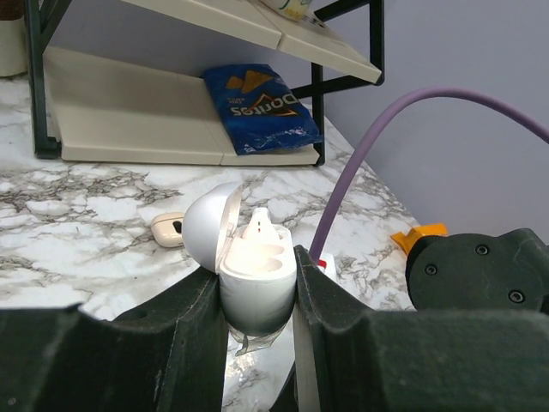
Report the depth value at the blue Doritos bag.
644 millimetres.
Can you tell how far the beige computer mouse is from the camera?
402 millimetres.
